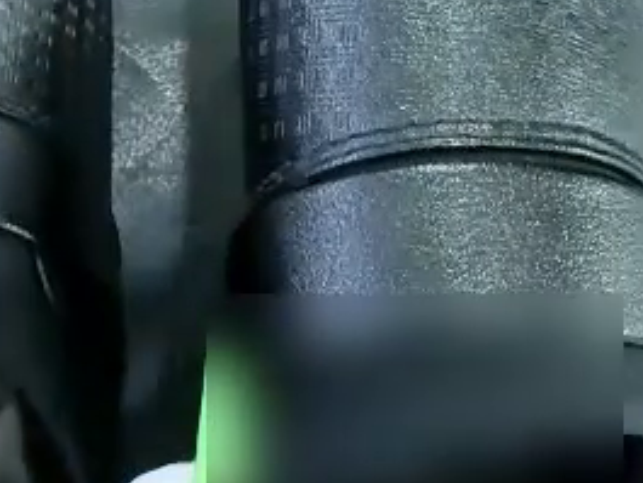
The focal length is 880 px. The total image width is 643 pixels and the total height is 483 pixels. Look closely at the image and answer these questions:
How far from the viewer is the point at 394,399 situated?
0.095 m

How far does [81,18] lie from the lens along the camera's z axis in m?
0.168

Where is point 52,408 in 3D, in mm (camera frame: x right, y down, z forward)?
(-40, 25, 126)

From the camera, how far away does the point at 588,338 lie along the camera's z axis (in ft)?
0.315

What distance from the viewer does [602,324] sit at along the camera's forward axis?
0.317 feet

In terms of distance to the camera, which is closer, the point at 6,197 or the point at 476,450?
the point at 476,450

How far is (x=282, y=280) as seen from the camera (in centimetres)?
11.1

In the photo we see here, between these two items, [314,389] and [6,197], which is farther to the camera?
[6,197]

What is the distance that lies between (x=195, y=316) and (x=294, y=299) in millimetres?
118

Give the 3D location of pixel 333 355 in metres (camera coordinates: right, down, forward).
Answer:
(0.001, 0.013, 0.097)

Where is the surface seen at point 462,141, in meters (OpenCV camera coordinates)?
(0.017, -0.012, 0.108)

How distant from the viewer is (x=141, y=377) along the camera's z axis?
0.216 meters

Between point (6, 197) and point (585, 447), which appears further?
point (6, 197)

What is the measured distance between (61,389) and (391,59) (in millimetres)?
70

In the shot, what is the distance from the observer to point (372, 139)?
4.30 inches

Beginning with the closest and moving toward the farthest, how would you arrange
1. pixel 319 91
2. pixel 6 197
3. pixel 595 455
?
pixel 595 455
pixel 319 91
pixel 6 197

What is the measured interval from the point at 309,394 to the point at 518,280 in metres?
0.029

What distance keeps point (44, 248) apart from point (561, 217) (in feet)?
0.267

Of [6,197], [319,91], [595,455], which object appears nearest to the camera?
[595,455]

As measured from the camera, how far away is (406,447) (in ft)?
0.305

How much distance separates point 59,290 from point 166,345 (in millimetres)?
78

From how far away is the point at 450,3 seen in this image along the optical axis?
111 mm

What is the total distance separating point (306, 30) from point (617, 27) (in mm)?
44
